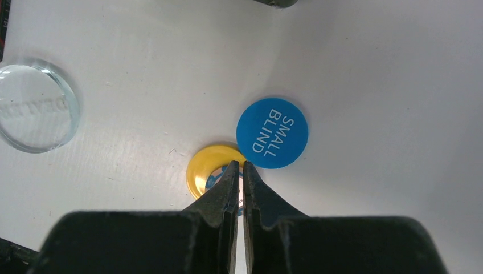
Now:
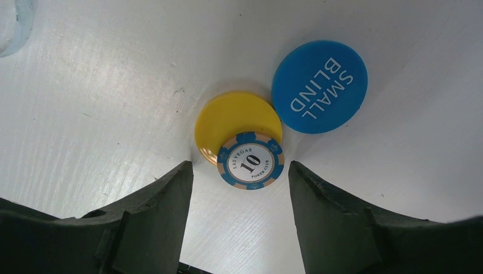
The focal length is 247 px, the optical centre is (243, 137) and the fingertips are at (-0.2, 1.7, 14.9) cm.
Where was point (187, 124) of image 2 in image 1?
[180, 175]
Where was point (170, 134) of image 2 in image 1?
[170, 185]
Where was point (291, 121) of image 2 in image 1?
[257, 160]
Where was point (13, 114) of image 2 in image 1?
[63, 185]
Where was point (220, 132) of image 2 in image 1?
[205, 177]
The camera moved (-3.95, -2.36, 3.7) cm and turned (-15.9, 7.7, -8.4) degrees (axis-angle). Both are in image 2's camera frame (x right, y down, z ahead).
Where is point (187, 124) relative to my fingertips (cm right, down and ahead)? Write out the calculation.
Match in image 1: (180, 175)
Lens distortion: small
Corrected for the turn = (180, 175) rotated by (15.9, -7.7, 8.4) degrees = (143, 94)
Shift in x = 143 − 187 = -44 px
Pixels from centre = 143 − 243 = -100 px
Depth = (focal length × move right − pixels from centre × move ahead) / shift = (247 × (-3.95) − (-100) × 3.7) / (-44) = (-975.65 − (-370)) / (-44) = -605.65 / (-44) = 13.8 cm
Right of the camera = (x − centre x) × depth / focal length = (187 − 243) × 13.8 / 247 = -3.1 cm
Down from the camera = (y − centre y) × depth / focal length = (124 − 137) × 13.8 / 247 = -0.7 cm
Offset = (right, down, depth) − fingertips = (-3.1, -0.7, 13.8) − (-0.2, 1.7, 14.9) = (-2.9, -2.4, -1.1) cm
If I closed now, would that point be between the fingertips? no
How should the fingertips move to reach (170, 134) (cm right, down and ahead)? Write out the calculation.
Match in image 1: (170, 185)
Lens distortion: small
Corrected for the turn = (170, 185) rotated by (15.9, -7.7, 8.4) degrees = (131, 102)
Shift in x = 131 − 170 = -39 px
Pixels from centre = 131 − 243 = -112 px
Depth = (focal length × move right − pixels from centre × move ahead) / shift = (247 × (-3.95) − (-112) × 3.7) / (-39) = (-975.65 − (-414.4)) / (-39) = -561.25 / (-39) = 14.4 cm
Right of the camera = (x − centre x) × depth / focal length = (170 − 243) × 14.4 / 247 = -4.3 cm
Down from the camera = (y − centre y) × depth / focal length = (134 − 137) × 14.4 / 247 = -0.2 cm
Offset = (right, down, depth) − fingertips = (-4.3, -0.2, 14.4) − (-0.2, 1.7, 14.9) = (-4.1, -1.9, -0.5) cm
If I closed now, would that point be between the fingertips? maybe
